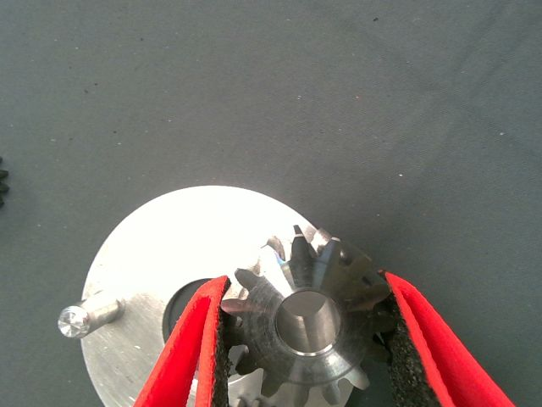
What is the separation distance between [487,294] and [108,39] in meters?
0.217

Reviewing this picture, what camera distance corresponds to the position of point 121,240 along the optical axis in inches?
6.05

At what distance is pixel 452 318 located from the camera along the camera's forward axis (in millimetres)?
148

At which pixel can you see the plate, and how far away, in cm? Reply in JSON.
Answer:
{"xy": [161, 271], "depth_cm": 15.2}

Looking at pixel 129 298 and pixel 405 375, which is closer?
pixel 405 375

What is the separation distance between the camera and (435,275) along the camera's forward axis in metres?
0.148

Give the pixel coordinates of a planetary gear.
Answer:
(309,326)

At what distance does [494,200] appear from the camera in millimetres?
145

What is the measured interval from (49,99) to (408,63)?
17.7cm

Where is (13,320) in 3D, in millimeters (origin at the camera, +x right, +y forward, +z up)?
(-135, 167, -58)

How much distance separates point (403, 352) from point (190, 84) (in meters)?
0.143

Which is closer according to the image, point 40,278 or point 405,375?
point 405,375

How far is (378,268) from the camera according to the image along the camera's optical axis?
15.1 centimetres

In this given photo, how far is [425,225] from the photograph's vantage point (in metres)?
0.148

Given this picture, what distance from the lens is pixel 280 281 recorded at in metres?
0.077

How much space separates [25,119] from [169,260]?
0.107 m

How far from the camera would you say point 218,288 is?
8.5 cm

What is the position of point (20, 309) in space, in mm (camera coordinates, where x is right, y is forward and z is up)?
(-131, 167, -52)

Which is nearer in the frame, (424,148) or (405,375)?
(405,375)
